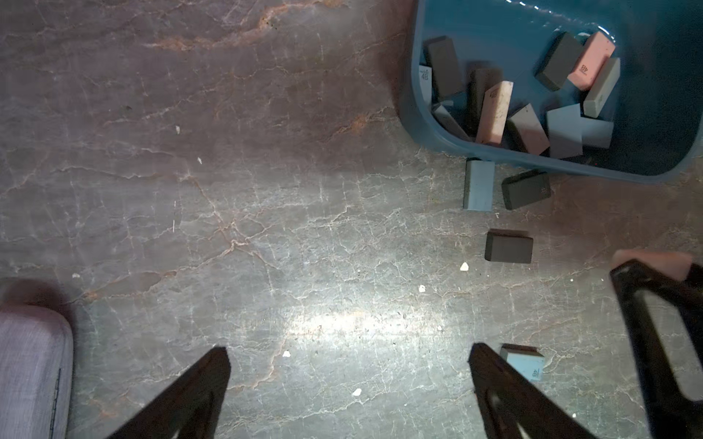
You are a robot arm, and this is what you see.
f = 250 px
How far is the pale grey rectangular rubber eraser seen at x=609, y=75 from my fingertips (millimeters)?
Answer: Estimated at 330 millimeters.
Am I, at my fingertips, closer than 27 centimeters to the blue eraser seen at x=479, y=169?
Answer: yes
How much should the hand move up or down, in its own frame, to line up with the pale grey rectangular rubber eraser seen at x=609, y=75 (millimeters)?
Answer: Move the gripper 96 millimeters up.
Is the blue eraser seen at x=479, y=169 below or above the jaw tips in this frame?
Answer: The blue eraser seen at x=479, y=169 appears above the jaw tips in the frame.
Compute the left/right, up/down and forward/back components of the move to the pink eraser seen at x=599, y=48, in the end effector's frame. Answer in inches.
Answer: Move the gripper 9.5 inches right, 4.7 inches up and 8.6 inches forward.
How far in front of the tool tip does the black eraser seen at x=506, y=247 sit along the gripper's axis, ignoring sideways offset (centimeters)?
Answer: 14.2 centimeters along the approach axis.
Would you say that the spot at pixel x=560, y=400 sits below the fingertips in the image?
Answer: Yes.
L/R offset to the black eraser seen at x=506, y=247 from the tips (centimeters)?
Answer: 15.6 centimeters right, more or less.
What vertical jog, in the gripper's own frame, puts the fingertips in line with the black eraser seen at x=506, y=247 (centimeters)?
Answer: You'd move 4.6 centimeters down.
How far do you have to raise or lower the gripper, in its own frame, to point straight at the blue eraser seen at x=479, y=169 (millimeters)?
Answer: The gripper's vertical error to the blue eraser seen at x=479, y=169, expressed in its own frame, is 21 millimeters up.
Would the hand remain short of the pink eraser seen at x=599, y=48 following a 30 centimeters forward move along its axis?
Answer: no
